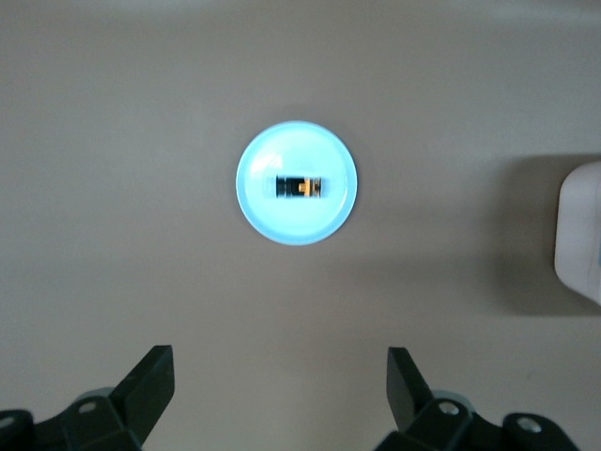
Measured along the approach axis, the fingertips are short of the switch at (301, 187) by 38.6 centimeters.
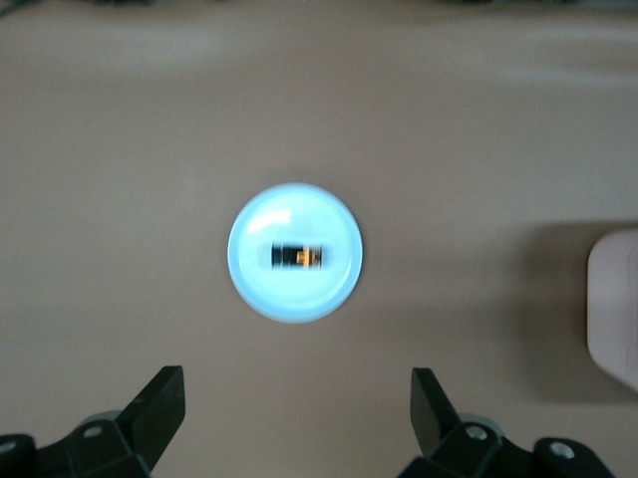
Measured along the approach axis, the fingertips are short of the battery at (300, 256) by 36.0 centimeters.
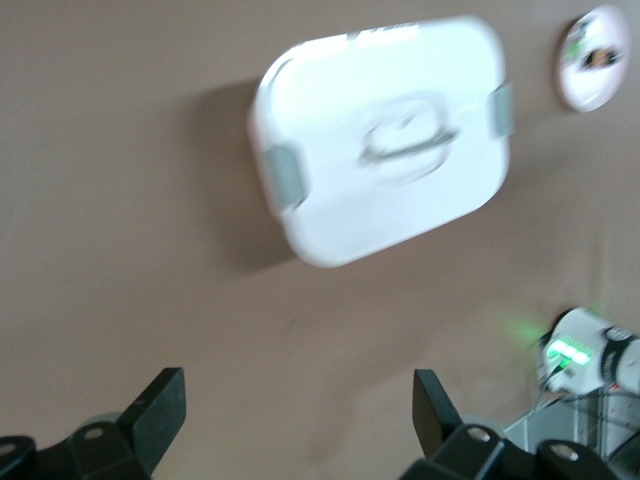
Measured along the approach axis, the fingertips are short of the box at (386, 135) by 29.7 centimeters.
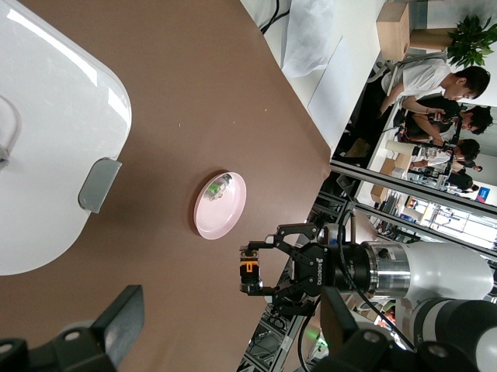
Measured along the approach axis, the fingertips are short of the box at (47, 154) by 13.3 centimeters.
